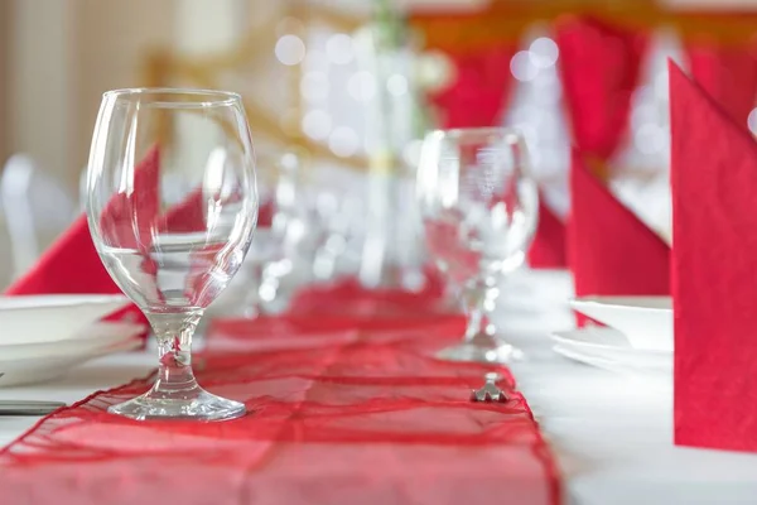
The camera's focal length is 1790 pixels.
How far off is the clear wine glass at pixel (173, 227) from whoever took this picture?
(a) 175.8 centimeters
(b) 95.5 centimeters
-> (b) 95.5 centimeters
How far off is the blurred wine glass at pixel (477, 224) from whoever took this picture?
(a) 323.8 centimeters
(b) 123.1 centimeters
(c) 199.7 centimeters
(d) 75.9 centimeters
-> (b) 123.1 centimeters
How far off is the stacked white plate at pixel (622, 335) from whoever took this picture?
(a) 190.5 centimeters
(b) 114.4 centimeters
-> (b) 114.4 centimeters
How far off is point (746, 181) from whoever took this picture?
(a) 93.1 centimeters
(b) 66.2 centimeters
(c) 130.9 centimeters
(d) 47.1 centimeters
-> (a) 93.1 centimeters
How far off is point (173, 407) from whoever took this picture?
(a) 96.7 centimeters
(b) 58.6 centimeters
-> (a) 96.7 centimeters
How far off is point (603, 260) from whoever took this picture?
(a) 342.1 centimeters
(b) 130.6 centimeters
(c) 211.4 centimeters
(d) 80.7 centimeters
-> (b) 130.6 centimeters
